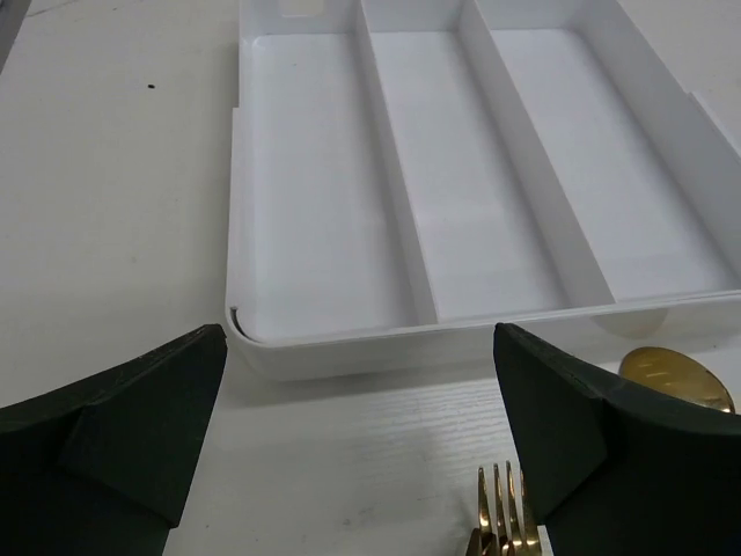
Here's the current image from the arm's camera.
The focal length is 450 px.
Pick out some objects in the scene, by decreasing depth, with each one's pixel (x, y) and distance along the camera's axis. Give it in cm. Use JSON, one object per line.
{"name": "white plastic tray", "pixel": [412, 178], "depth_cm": 26.0}
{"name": "gold spoon", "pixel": [670, 372], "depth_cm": 20.9}

